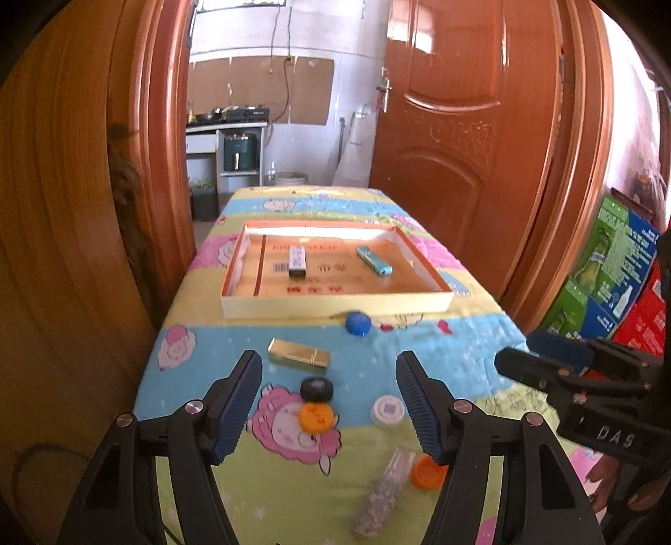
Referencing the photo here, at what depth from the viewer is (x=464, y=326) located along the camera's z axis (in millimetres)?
325

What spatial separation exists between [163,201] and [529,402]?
0.540m

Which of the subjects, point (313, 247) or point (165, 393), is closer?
point (165, 393)

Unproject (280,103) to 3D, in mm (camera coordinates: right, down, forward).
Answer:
(-432, -1561, 1771)

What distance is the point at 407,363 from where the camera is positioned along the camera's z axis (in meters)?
0.105

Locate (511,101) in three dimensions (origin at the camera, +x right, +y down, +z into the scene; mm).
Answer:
(520, -537, 459)

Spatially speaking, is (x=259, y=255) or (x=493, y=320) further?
(x=259, y=255)

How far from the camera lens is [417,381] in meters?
0.092

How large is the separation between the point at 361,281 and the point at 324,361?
166 millimetres

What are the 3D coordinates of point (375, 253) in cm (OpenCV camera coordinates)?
(8.0, -6.2, 46.3)

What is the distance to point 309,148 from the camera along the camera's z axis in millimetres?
2052

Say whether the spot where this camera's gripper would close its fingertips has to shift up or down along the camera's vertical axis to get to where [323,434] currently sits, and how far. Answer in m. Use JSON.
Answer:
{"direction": "down", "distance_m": 0.091}

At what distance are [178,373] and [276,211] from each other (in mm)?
478

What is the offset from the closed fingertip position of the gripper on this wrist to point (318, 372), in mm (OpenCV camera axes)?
(-12, 50, 115)

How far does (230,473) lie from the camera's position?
152mm

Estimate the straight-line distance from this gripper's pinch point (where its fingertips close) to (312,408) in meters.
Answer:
0.102

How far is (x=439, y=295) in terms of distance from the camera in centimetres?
32.2

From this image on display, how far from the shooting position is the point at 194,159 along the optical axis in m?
1.705

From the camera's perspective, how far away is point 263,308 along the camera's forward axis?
290mm

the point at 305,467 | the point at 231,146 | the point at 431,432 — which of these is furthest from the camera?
the point at 231,146

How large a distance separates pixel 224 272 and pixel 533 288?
0.785 meters

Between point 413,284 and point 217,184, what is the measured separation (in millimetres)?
1787

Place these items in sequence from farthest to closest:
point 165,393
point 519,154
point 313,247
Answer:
point 519,154 > point 313,247 > point 165,393

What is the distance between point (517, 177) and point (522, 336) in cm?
50.2

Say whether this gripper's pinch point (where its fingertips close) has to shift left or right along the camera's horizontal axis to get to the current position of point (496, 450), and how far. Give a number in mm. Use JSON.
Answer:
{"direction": "right", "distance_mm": 54}

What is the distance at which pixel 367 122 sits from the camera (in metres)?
1.472

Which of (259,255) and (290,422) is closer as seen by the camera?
(290,422)
